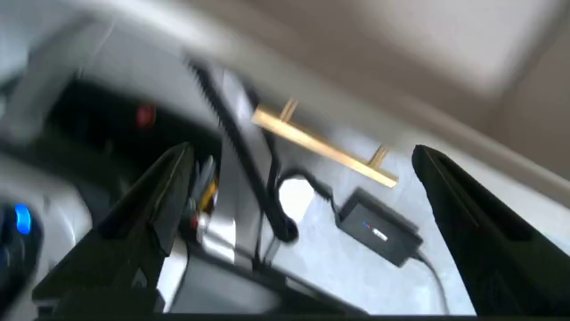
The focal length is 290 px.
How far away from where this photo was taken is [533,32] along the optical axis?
297mm

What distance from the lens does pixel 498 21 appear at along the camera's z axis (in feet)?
0.965

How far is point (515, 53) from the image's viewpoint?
0.301 meters

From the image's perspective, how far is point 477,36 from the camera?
296 mm

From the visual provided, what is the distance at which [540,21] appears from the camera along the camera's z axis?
0.294m

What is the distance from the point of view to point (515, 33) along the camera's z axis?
0.980 ft

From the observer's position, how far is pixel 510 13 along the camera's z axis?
294 millimetres
